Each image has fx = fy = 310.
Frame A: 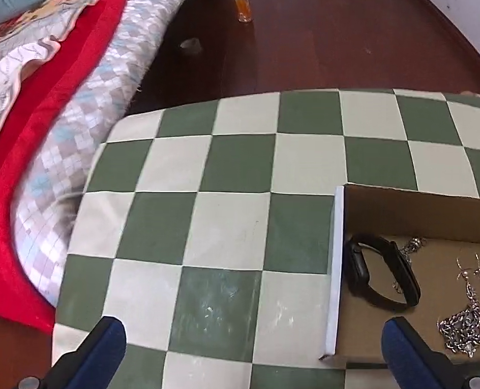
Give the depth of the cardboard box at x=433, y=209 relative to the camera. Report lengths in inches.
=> ~8.4 inches.
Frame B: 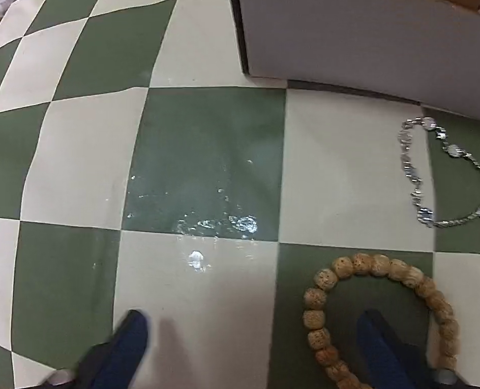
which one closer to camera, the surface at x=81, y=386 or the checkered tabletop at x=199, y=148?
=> The surface at x=81, y=386.
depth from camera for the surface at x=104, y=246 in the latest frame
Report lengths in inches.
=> ~5.7 inches.
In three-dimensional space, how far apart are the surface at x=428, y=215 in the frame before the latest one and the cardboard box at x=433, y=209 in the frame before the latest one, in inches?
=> ~0.4 inches.
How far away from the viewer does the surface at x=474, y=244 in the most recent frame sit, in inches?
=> ~5.0 inches.
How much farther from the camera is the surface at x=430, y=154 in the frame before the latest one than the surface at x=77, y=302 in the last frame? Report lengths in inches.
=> 6.6 inches.
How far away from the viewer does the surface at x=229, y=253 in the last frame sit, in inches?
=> ~5.4 inches.
